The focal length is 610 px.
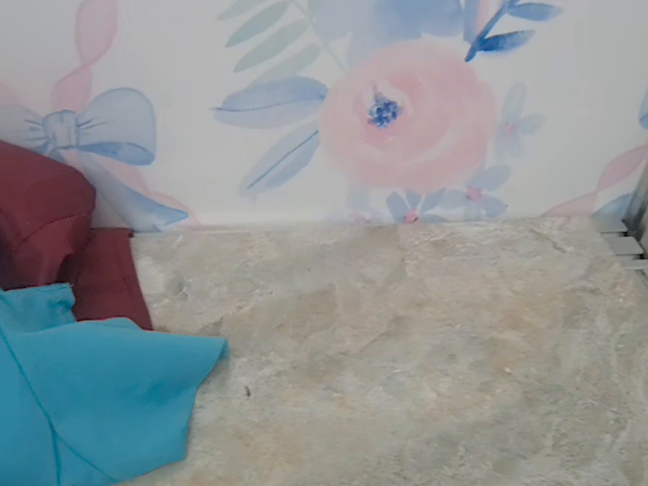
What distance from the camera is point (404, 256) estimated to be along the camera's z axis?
49.4 cm

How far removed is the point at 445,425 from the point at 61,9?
36.7cm

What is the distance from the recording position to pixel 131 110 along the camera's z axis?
1.548 ft

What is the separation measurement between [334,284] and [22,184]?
22.9 cm

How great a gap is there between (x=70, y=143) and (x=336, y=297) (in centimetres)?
23.9

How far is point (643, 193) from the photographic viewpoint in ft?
1.834

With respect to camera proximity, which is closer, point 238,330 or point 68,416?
point 68,416

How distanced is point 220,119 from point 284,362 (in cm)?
19.1

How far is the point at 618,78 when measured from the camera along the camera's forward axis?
1.657ft

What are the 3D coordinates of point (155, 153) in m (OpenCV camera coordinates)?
(-0.138, -0.065, 0.493)

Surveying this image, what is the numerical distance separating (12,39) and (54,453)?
276 millimetres

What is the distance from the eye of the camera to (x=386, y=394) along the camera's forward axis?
0.391m

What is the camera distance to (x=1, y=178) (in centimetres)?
40.6

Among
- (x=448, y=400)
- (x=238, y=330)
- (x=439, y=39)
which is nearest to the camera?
(x=448, y=400)

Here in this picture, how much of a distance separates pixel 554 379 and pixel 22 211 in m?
0.371

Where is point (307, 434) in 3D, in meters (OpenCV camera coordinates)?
(-0.012, 0.112, 0.366)

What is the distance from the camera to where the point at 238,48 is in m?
0.455

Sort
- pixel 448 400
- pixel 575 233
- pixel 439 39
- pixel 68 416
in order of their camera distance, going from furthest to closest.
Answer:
1. pixel 575 233
2. pixel 439 39
3. pixel 448 400
4. pixel 68 416

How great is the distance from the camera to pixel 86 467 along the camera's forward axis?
1.062 feet

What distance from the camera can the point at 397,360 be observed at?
0.413 m

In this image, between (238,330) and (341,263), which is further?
(341,263)

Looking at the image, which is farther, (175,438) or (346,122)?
(346,122)

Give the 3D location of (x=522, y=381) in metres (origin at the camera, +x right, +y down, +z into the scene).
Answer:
(0.132, 0.089, 0.405)
